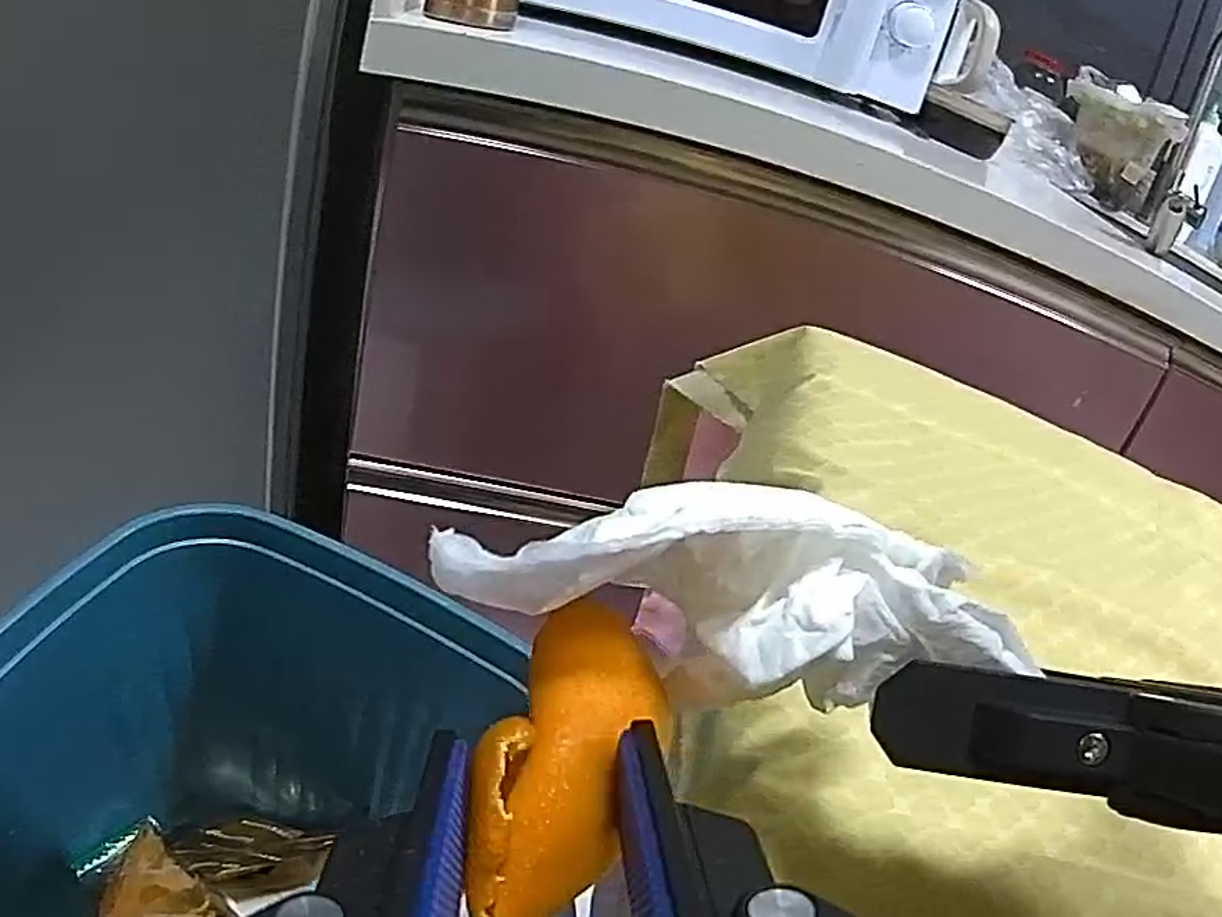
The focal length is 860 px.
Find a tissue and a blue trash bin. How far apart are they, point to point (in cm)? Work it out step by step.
Tissue: pixel (753, 582), depth ≈ 14.3 cm
Blue trash bin: pixel (197, 666), depth ≈ 33.6 cm
Gap in the image plane ≈ 18.5 cm
Depth gap = 33.6 - 14.3 = 19.3 cm
Distance = √(gap in the image plane² + depth gap²) = √(18.5² + 19.3²) = 26.7 cm
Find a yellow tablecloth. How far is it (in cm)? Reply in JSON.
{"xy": [1017, 888], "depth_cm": 18.5}
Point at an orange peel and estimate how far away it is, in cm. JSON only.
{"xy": [561, 791], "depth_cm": 12.3}
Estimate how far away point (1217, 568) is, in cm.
36.1
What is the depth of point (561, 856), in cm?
11.9
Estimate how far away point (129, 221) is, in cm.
49.3
